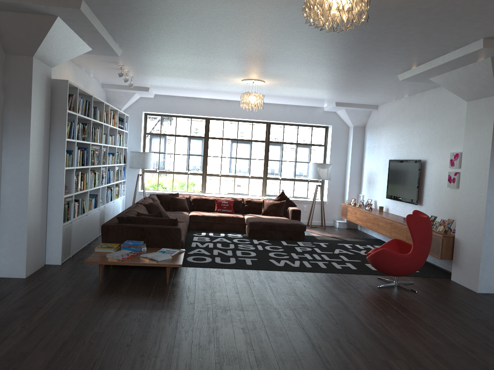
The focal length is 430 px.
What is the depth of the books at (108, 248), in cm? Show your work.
Edges: (95, 248), (119, 249)
Real span ≈ 31.2 cm
Span in the image = √((119 − 95)² + (249 − 248)²) = 24 px
Distance from the camera = focal length × real span / span in the image = 430 × 31.2 / 24 = 559.0 cm
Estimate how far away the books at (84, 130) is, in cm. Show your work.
Edges: (83, 123), (83, 140)
Real span ≈ 28.0 cm
Span in the image = 140 − 123 = 17 px
Distance from the camera = focal length × real span / span in the image = 430 × 28.0 / 17 = 708.2 cm
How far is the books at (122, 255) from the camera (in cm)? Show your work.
Edges: (106, 257), (138, 253)
Real span ≈ 39.5 cm
Span in the image = √((138 − 106)² + (257 − 253)²) = 32 px
Distance from the camera = focal length × real span / span in the image = 430 × 39.5 / 32 = 530.8 cm
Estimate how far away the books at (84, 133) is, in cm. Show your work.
Edges: (84, 123), (85, 141)
Real span ≈ 27.4 cm
Span in the image = √((85 − 84)² + (141 − 123)²) = 18 px
Distance from the camera = focal length × real span / span in the image = 430 × 27.4 / 18 = 654.6 cm
